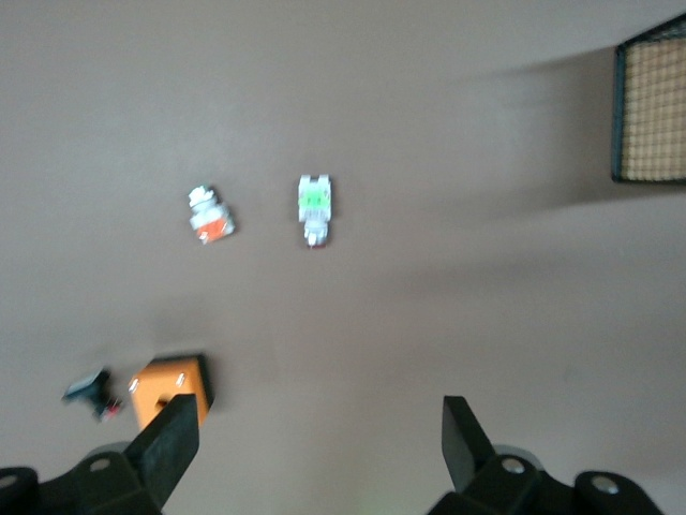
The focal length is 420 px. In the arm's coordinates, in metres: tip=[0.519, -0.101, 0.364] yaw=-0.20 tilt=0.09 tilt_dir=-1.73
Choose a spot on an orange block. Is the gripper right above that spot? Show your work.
Orange block: pixel (173, 376)
Going straight down, the gripper lands at: (337, 260)
Gap right in the image ≈ -0.197 m
Gap up in the image ≈ -0.125 m
Image right, in the arm's axes = (cos(yaw), sin(yaw)) = (cos(-0.20), sin(-0.20)) = (0.980, -0.199)
Image up, in the arm's axes = (-sin(yaw), cos(yaw)) = (0.199, 0.980)
Move = gap right × image right + gap up × image up = -0.197 × (0.980, -0.199) + (-0.125) × (0.199, 0.980) = (-0.218, -0.083) m
New position = tip + move = (0.519, -0.101) + (-0.218, -0.083) = (0.301, -0.184) m
Length of the move = √((-0.218)² + (-0.083)²) = 0.233 m
Lined up (within 0.02 m)? 0.233 ≥ 0.02, so no
